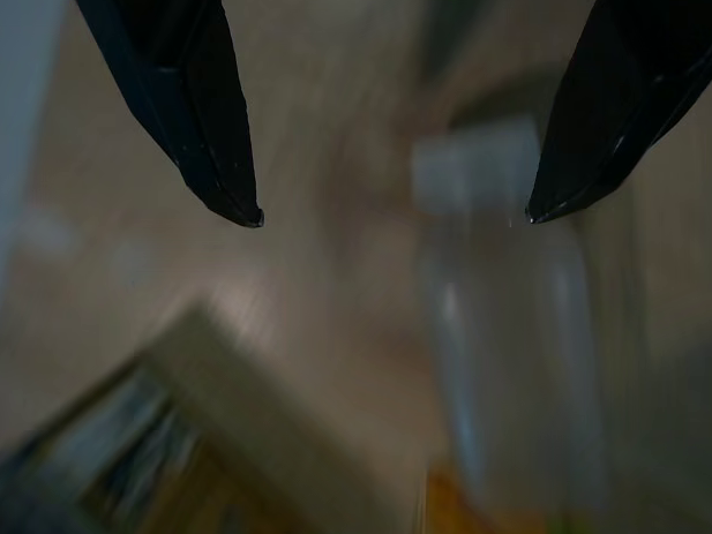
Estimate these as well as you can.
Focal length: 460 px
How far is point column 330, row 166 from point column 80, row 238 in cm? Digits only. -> 12.0
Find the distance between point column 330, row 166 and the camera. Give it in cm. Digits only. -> 17.4
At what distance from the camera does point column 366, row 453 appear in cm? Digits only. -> 21.3
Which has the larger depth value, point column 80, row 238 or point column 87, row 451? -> point column 80, row 238
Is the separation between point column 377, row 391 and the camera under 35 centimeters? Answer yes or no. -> Yes
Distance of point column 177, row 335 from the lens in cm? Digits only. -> 21.3
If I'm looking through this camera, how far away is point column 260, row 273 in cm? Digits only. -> 19.4
